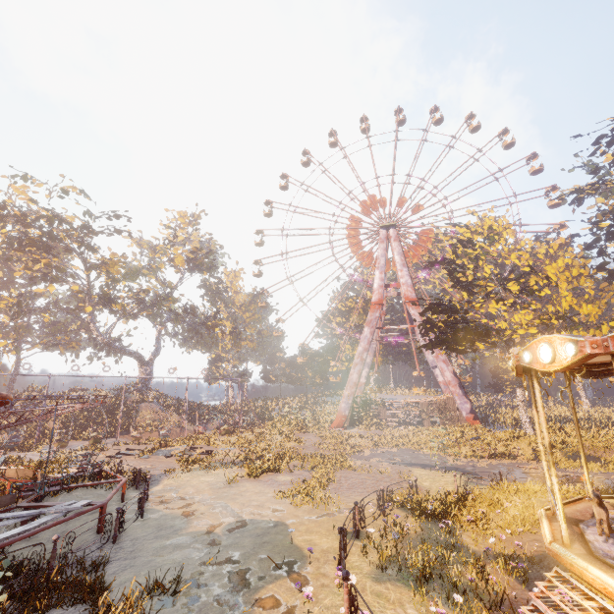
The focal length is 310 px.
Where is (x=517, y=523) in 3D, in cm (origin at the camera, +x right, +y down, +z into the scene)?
(663, 682, 986)

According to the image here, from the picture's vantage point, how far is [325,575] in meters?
7.42

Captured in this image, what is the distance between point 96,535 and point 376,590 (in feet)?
28.2

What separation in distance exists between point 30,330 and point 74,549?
5501cm

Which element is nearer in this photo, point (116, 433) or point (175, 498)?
point (175, 498)

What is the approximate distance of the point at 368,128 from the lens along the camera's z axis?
5209 centimetres

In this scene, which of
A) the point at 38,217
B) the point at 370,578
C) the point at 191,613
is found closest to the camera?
the point at 191,613

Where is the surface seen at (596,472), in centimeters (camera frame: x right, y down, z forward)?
(1720, 981, 1862)

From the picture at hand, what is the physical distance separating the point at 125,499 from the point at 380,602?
37.5 ft

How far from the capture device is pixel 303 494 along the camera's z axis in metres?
12.3

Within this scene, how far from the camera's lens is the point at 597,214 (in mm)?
34787

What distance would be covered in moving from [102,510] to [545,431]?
12.6 metres

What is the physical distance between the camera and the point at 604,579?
4794 millimetres

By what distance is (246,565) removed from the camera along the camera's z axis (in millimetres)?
7950

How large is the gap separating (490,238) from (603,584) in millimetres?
26101

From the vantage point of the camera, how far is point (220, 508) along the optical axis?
1188 cm

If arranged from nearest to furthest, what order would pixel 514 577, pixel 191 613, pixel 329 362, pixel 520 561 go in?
pixel 191 613 < pixel 514 577 < pixel 520 561 < pixel 329 362

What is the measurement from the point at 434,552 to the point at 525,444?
18.5 m

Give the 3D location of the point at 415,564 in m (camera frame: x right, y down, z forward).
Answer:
(2.70, 6.43, 7.80)

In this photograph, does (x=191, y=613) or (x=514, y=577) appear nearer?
(x=191, y=613)

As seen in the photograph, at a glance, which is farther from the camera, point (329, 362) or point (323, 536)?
point (329, 362)

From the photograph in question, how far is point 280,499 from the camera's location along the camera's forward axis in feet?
41.6

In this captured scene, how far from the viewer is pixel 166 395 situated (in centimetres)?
4596
